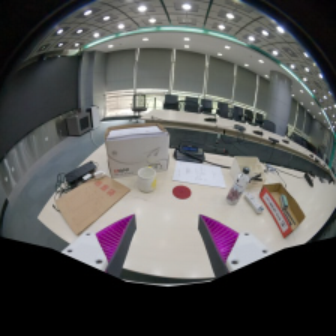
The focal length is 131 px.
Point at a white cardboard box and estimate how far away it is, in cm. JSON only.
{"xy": [137, 147], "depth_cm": 59.7}
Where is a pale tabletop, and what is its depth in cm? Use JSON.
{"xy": [165, 213], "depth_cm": 50.4}
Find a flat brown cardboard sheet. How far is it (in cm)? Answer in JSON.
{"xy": [90, 203], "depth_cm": 49.0}
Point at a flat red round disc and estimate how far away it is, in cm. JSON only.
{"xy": [182, 192], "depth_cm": 61.0}
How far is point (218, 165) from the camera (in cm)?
83.7
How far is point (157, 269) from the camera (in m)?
0.308
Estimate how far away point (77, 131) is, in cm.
297.5
